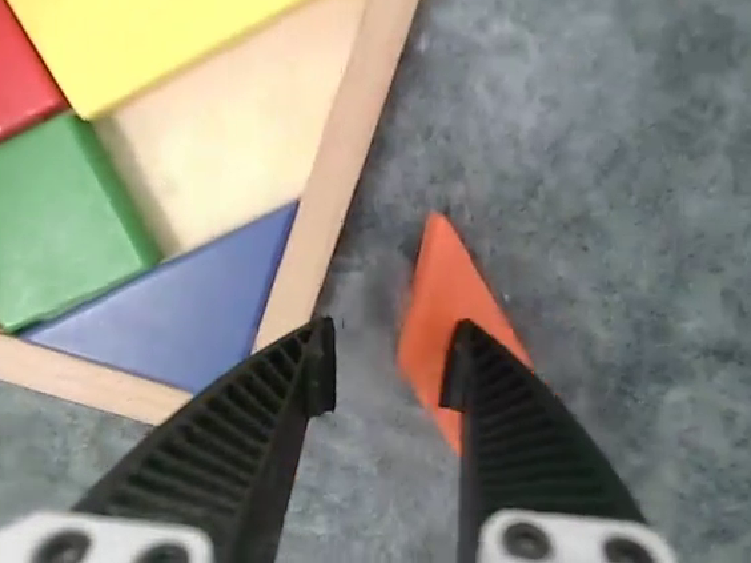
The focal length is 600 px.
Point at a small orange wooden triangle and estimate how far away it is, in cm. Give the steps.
Position in the image: (446, 304)
Edge pixels: (396, 361), (498, 303)
Apparent size = sqrt((498 - 396)**2 + (361 - 303)**2) = 117 px
Actual size ~ 2.6 cm
Depth = focal length * actual size / apparent size = 600 * 2.6 / 117 = 13.3 cm
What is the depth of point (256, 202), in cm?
13.7
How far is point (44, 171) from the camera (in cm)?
12.5
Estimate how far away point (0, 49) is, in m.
0.121
